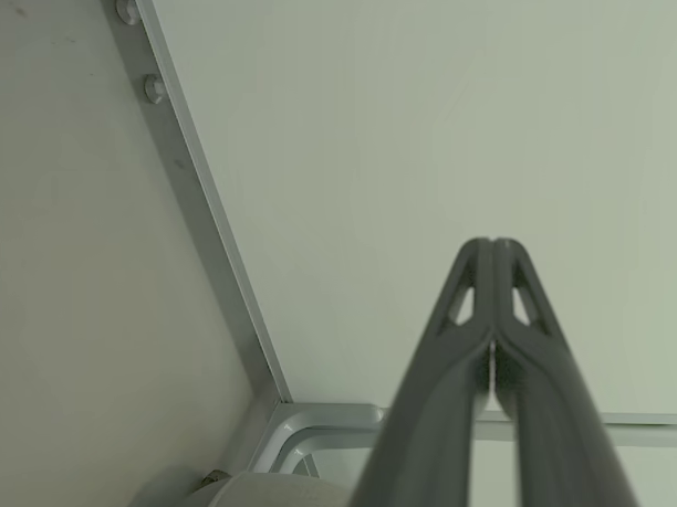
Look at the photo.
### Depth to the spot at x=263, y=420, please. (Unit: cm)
Approx. 106.2 cm

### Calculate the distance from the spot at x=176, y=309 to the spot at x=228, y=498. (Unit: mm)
Approx. 264 mm

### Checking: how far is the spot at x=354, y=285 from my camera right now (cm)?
Approx. 80.6 cm

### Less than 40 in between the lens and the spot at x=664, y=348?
Yes

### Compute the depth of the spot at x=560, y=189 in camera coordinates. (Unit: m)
Approx. 0.623 m

